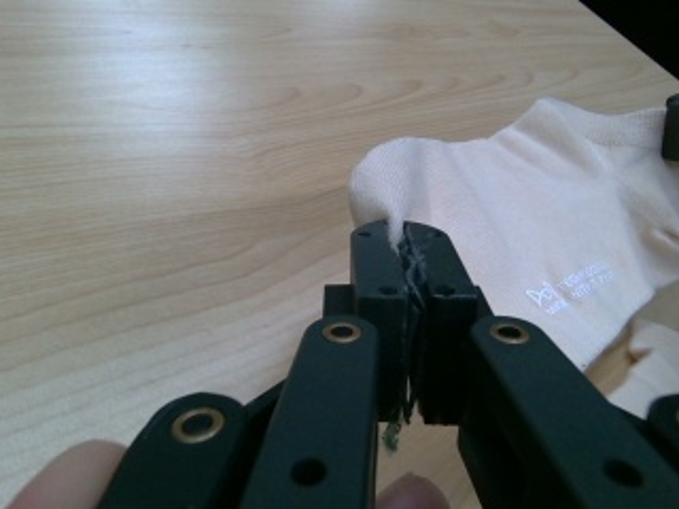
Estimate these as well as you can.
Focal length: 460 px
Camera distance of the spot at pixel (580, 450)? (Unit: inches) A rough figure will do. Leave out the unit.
2
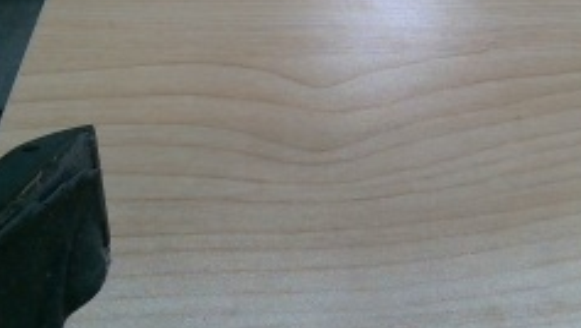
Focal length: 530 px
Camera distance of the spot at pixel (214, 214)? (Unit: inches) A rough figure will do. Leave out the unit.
5
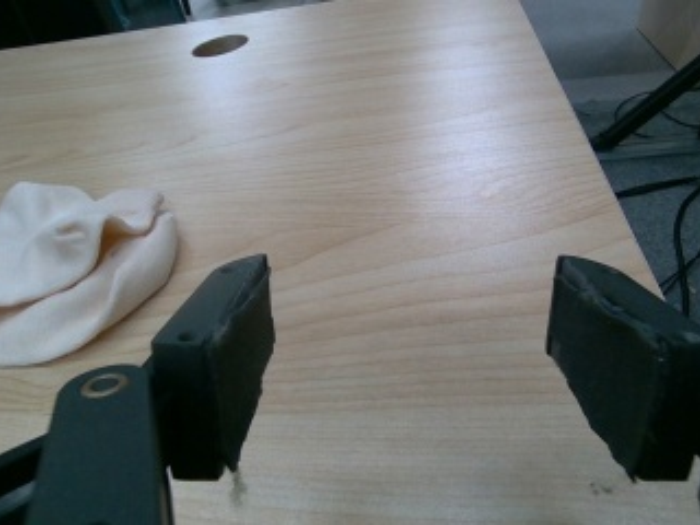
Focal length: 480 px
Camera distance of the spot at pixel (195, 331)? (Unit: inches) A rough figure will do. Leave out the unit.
3
